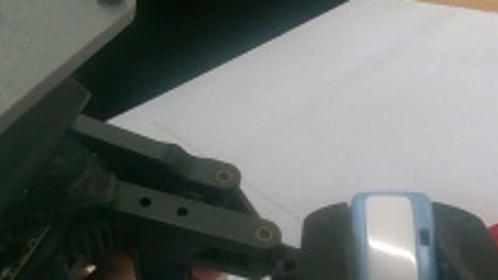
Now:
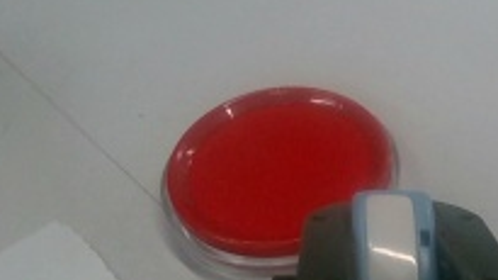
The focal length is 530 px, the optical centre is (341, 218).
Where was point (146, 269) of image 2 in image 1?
out of view
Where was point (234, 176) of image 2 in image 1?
out of view
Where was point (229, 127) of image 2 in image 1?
out of view
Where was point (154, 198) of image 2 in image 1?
out of view
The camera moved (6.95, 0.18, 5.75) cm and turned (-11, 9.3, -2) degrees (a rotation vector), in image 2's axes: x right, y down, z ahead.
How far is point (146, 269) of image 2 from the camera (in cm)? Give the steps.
Same point in image 1: out of view, so can't triangulate
Depth: about 17.2 cm
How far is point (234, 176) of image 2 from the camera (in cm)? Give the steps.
Same point in image 1: out of view, so can't triangulate
Depth: about 17.7 cm
